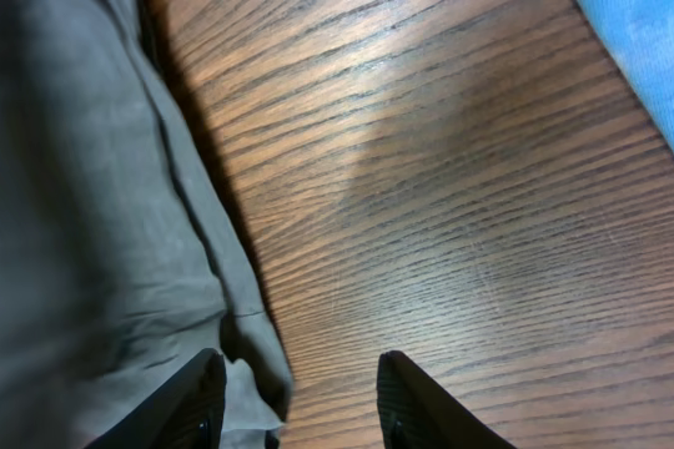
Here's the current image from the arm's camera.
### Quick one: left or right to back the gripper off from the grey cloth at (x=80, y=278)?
right

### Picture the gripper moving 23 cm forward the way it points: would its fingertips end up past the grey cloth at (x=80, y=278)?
Yes

